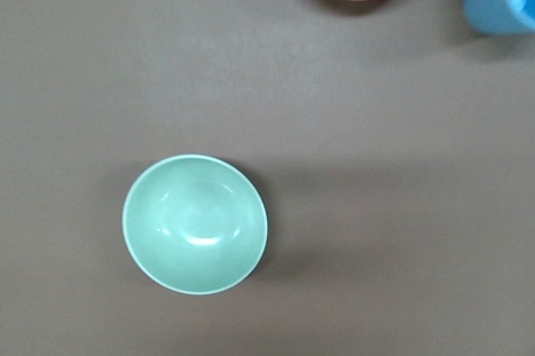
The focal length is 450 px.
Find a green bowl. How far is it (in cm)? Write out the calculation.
Position in the image: (195, 222)
Edge pixels: (123, 224), (267, 224)
Size in the image = 267 − 123 = 144 px
Physical size ≈ 13.7 cm
Depth = focal length × physical size ÷ size in the image = 450 × 13.7 ÷ 144 = 42.8 cm
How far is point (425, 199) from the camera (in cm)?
45.2
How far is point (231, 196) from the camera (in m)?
0.447
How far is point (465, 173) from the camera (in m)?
0.444
